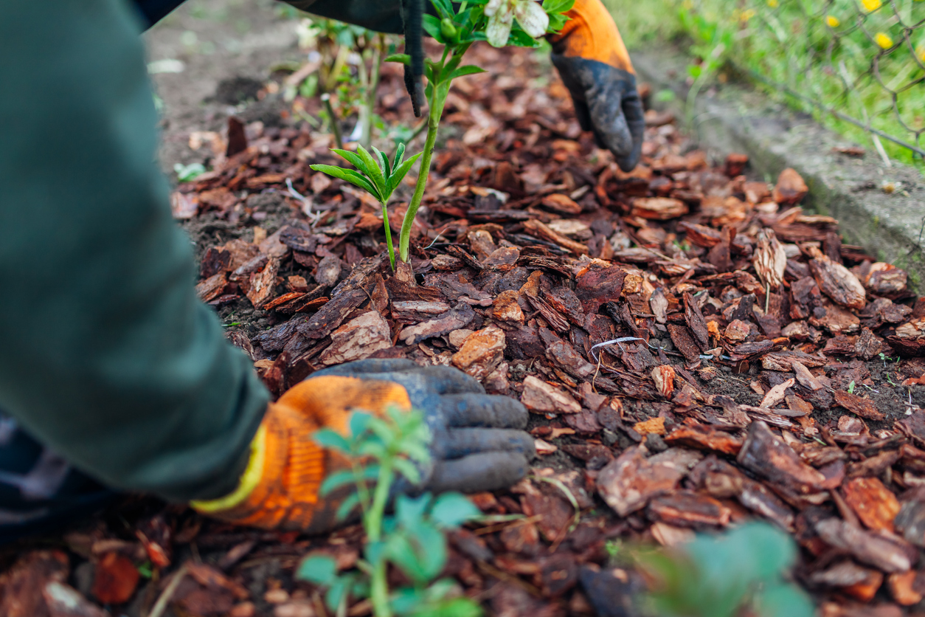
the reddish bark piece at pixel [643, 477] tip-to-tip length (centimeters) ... 8
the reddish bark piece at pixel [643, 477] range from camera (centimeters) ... 45
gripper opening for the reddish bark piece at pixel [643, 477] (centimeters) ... 4
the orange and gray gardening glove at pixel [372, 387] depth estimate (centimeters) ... 43
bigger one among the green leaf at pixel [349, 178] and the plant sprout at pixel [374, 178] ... plant sprout
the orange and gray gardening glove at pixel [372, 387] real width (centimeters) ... 9
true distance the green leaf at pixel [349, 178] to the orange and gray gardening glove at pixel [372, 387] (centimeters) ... 18
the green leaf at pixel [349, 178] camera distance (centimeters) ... 51
